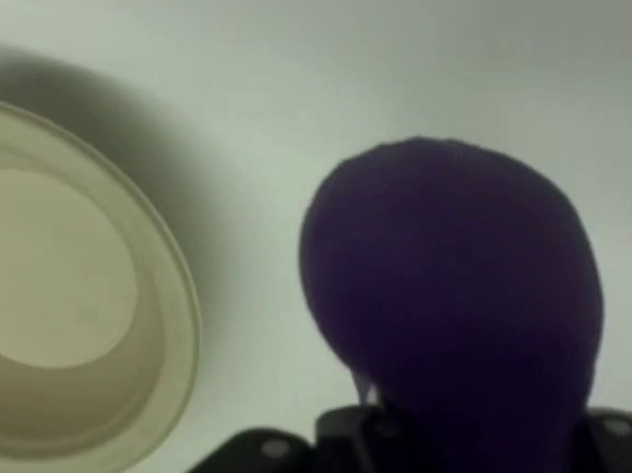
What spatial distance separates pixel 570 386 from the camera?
0.14 meters

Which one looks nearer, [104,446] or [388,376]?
[388,376]

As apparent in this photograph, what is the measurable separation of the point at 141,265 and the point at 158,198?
0.116 ft

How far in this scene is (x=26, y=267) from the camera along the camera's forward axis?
31.4 cm

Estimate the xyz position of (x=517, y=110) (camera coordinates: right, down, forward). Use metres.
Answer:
(0.066, -0.041, 0.269)

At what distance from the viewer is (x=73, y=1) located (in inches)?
10.83

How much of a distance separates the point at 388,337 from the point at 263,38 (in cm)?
15.9

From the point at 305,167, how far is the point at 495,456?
0.17 metres

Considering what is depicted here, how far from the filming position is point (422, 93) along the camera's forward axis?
27.1cm

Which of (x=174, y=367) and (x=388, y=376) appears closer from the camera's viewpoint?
(x=388, y=376)

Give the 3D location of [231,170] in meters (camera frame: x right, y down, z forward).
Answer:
(-0.030, -0.024, 0.291)

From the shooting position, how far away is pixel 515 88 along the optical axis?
10.48 inches

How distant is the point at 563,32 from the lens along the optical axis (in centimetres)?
25.8

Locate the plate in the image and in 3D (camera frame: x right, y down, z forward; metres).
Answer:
[32, 266], at (-0.112, 0.012, 0.313)

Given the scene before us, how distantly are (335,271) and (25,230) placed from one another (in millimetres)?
197

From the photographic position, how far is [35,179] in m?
0.30

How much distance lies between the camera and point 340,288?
14.7cm

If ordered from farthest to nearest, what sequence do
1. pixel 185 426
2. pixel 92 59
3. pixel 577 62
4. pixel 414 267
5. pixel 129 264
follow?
pixel 185 426 > pixel 129 264 > pixel 92 59 > pixel 577 62 > pixel 414 267

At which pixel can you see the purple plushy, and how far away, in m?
(450, 250), 0.139 m
